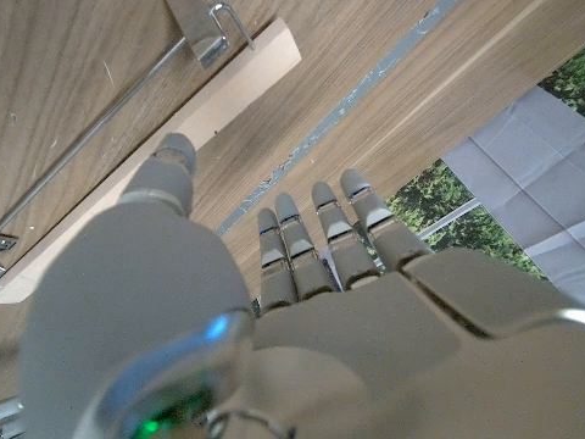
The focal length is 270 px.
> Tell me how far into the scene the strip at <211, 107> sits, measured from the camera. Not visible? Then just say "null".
about 192 mm
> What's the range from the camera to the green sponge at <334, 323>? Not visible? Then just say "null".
null
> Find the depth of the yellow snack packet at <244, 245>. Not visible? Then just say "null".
null
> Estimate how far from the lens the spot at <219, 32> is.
about 135 mm
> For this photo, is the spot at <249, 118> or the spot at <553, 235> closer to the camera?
the spot at <249, 118>
